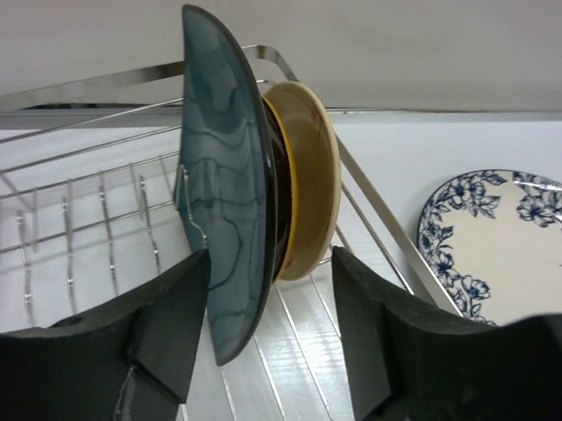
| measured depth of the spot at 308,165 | 21.1 cm |
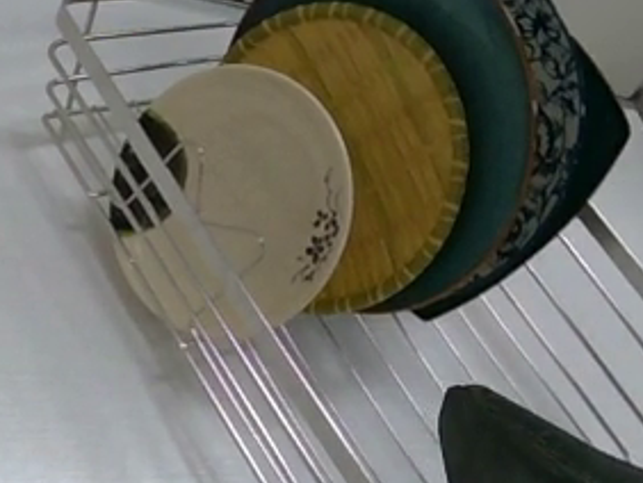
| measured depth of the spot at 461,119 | 47.9 cm |
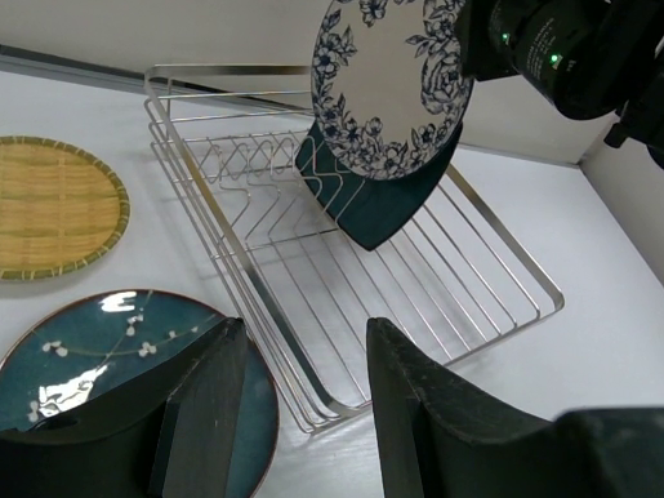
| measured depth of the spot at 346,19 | 53.0 cm |
